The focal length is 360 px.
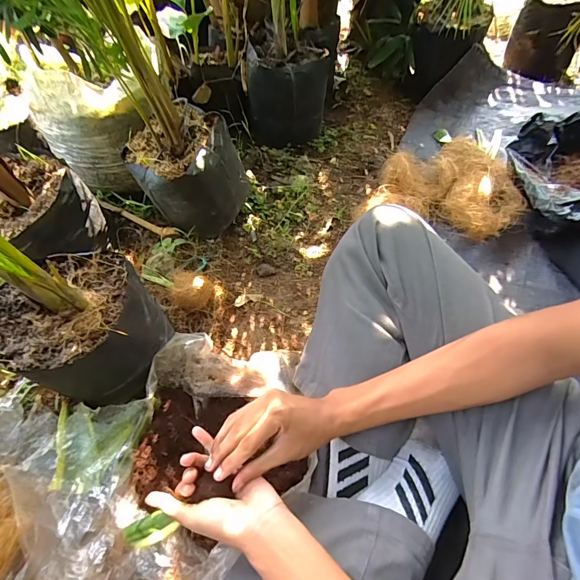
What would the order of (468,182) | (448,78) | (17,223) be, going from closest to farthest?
1. (17,223)
2. (468,182)
3. (448,78)

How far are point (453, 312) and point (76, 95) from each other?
0.73 metres

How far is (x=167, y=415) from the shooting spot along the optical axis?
22.00 inches

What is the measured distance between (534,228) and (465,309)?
415mm

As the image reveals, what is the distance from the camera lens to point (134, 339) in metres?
0.53

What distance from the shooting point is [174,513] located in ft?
1.27

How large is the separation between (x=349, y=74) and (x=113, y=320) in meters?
1.06

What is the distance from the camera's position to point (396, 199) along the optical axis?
0.74 metres

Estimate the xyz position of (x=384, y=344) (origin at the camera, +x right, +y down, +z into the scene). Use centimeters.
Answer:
(12.4, 7.2, 47.6)

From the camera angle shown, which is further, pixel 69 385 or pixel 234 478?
pixel 69 385

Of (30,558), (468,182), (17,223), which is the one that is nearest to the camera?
(30,558)

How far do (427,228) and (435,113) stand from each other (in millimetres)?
675

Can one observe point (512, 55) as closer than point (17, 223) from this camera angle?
No

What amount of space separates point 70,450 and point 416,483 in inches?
18.04

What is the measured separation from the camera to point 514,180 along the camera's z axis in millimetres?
747

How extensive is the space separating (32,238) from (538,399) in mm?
771

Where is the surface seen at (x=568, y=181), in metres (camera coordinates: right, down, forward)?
(0.580, -0.225, 0.754)

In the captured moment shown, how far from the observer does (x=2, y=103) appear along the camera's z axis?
0.76 metres

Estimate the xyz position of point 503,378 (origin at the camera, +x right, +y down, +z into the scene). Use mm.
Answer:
(226, 94, 384)

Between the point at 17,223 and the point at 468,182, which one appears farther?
the point at 468,182

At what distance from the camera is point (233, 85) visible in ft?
2.71

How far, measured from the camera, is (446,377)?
1.331 ft

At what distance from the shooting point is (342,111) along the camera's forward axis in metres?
1.02
